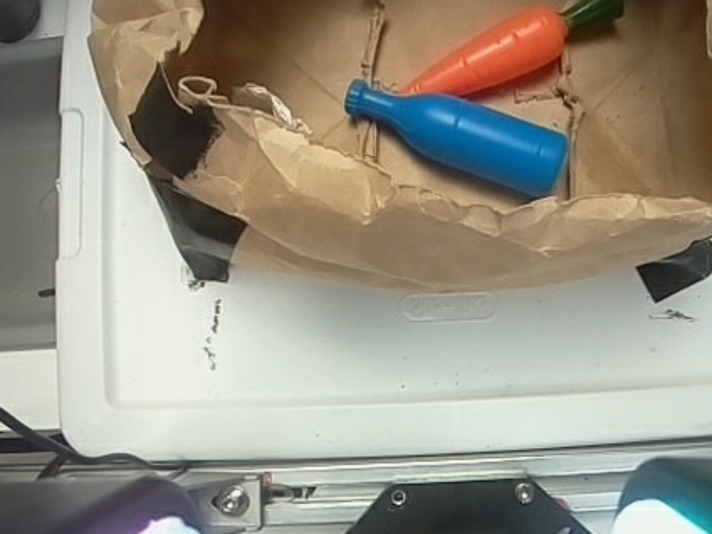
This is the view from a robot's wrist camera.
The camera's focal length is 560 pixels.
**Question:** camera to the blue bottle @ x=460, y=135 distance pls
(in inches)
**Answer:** 10.6 inches

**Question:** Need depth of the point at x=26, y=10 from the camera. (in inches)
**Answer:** 13.2 inches

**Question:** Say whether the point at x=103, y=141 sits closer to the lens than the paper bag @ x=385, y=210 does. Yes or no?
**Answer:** No

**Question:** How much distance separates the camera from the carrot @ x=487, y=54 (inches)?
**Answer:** 11.0 inches

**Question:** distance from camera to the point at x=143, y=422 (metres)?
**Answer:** 0.290 metres

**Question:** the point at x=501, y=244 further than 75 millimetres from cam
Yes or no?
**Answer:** Yes

